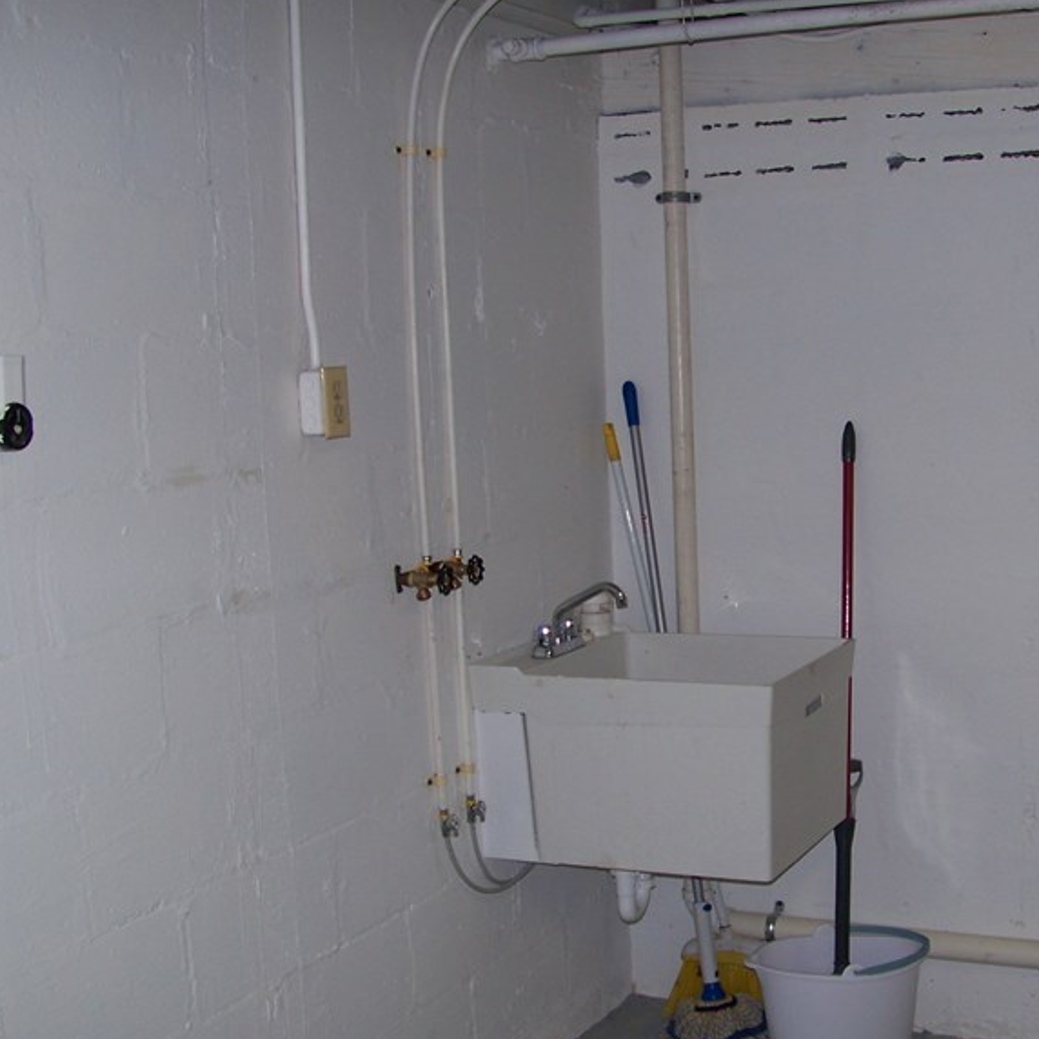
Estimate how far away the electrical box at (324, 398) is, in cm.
288.2
